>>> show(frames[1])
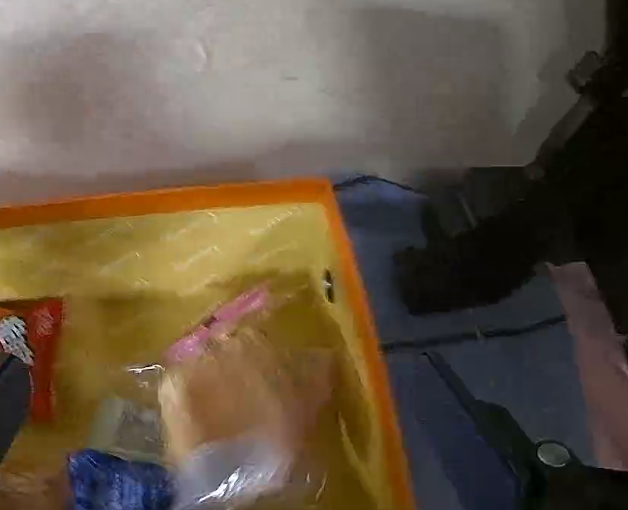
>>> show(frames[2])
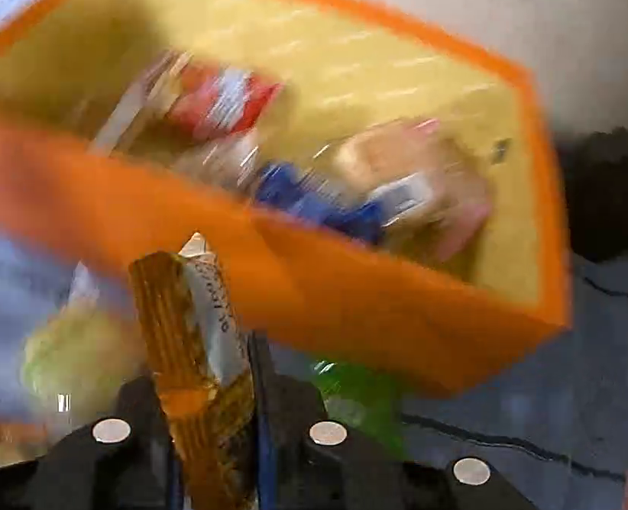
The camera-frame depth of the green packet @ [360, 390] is 23.5 cm.
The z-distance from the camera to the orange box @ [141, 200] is 18.3 cm.
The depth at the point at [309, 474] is 7.4 cm.
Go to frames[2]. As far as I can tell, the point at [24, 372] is 20.7 cm from the camera.
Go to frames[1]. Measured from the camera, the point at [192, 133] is 30.0 cm away.
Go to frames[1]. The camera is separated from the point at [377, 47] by 27.3 cm.
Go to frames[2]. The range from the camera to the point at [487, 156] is 31.0 cm.
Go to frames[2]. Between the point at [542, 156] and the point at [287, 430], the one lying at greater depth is the point at [542, 156].
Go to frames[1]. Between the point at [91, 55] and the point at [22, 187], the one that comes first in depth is the point at [91, 55].
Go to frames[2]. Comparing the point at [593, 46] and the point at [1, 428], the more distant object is the point at [593, 46].
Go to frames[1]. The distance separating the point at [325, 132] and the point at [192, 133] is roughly 9.2 cm.
